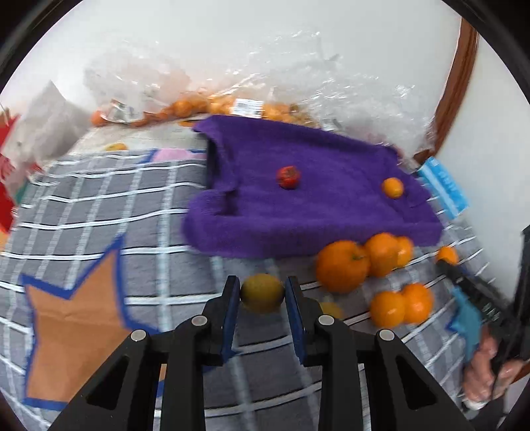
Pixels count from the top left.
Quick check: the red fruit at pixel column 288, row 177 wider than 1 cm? yes
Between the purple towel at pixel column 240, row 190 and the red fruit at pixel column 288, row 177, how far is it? 5.4 cm
